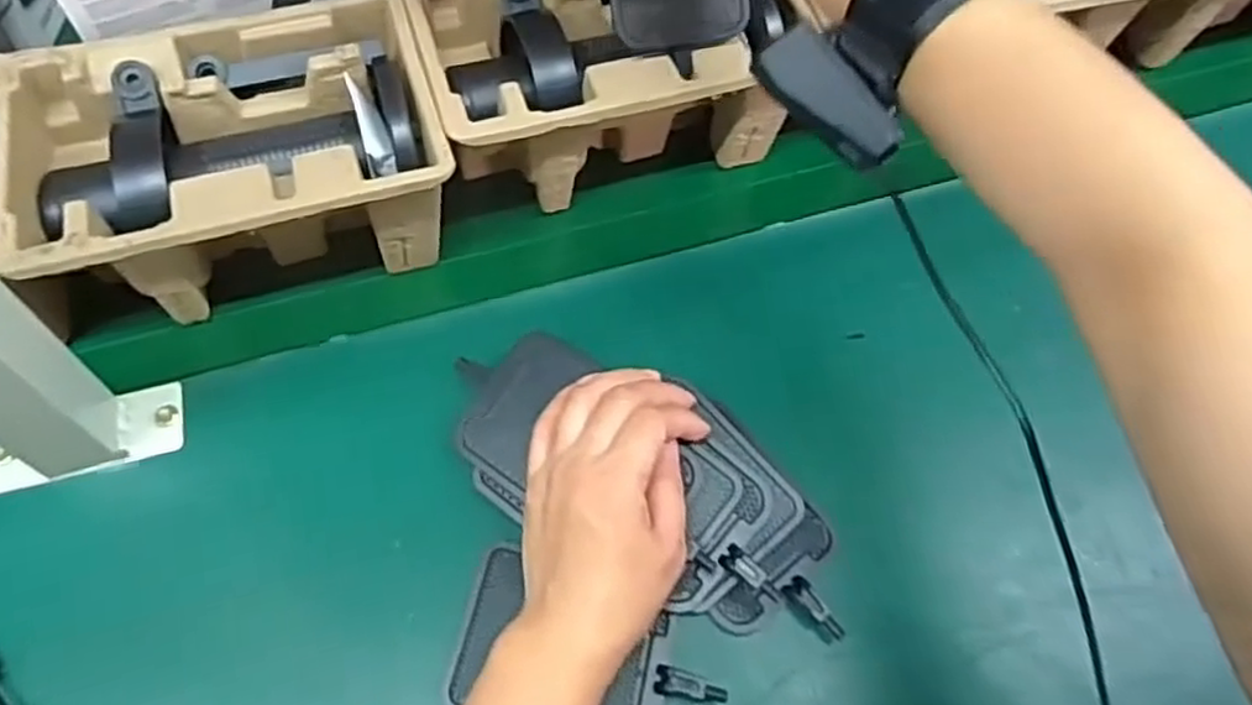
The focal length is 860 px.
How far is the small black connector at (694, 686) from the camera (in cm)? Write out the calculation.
Endpoints: (654, 676), (726, 701)
Real span ≈ 3.5 cm
Apparent span = √((726 - 654)² + (701 - 676)²) = 76 px
Distance = focal length · real span / apparent span = 860 · 3.5 / 76 = 39.6 cm
